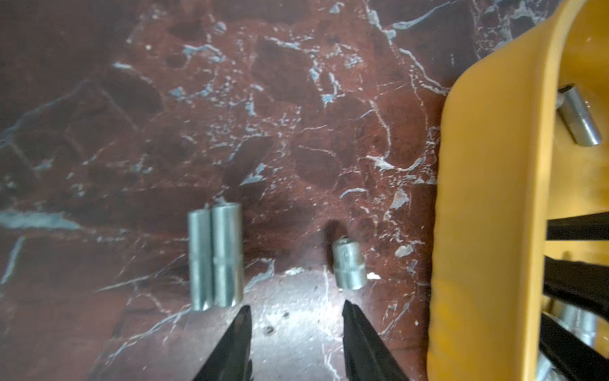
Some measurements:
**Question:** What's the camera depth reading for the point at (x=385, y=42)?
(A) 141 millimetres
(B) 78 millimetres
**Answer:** A

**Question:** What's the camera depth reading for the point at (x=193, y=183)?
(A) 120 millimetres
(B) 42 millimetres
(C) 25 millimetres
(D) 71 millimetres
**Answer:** A

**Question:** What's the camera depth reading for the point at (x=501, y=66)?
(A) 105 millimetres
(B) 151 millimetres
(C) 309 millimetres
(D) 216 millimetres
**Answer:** A

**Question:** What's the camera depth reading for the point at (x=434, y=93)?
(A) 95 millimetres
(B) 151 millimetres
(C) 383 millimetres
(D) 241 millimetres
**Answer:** B

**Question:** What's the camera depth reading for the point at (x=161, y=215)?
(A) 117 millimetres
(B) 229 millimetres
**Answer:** A

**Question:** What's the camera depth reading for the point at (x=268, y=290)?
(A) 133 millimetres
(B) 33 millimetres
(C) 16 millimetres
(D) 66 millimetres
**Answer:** A

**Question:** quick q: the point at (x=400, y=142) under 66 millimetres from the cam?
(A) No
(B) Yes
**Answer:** A

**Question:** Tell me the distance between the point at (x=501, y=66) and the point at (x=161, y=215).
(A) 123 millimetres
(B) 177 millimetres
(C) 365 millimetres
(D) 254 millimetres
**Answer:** B

